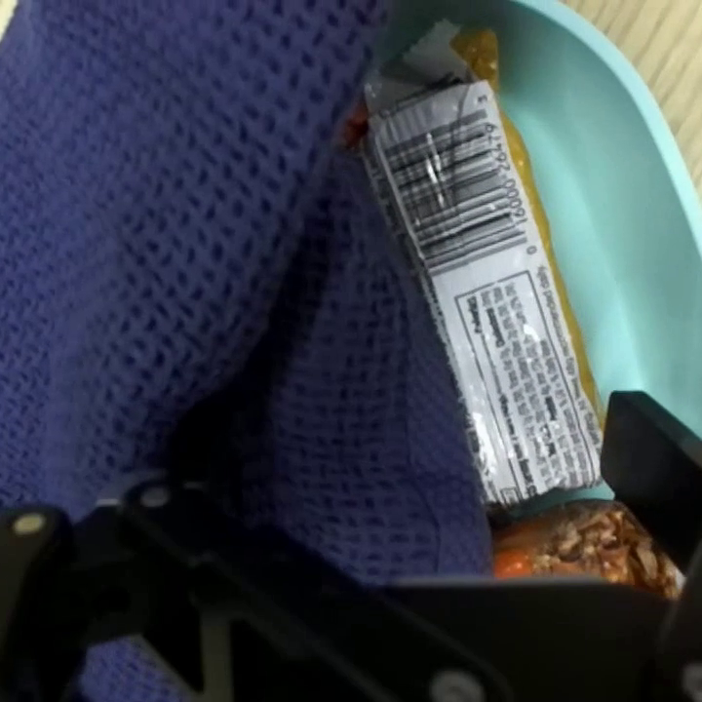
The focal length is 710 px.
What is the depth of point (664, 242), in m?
0.169
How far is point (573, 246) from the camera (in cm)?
18.9
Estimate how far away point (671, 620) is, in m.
0.077
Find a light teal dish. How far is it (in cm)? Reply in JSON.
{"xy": [653, 195], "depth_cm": 16.7}
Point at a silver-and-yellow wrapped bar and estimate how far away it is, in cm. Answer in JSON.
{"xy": [497, 322], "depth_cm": 16.7}
